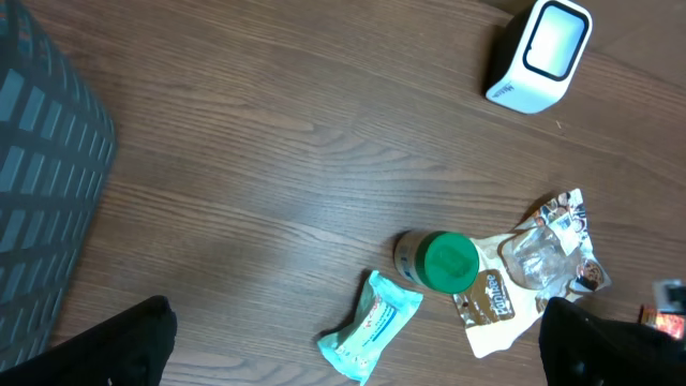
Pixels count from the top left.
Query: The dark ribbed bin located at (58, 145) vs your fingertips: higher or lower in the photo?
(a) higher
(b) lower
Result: a
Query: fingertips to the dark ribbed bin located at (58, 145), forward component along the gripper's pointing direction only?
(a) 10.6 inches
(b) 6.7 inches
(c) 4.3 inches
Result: b
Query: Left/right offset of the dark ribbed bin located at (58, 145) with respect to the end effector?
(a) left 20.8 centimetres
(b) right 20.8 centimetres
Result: a
